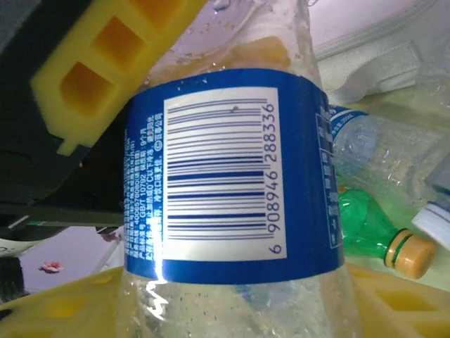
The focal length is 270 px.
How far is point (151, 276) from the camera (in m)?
0.063
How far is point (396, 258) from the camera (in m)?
0.190
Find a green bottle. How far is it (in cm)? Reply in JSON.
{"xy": [369, 234], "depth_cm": 20.7}
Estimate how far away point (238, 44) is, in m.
0.066
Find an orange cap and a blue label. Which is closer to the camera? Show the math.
Orange cap: pixel (410, 255), depth ≈ 18.4 cm
Blue label: pixel (232, 198), depth ≈ 5.8 cm
Compare the depths: 5.8 < 18.4
Closer: blue label
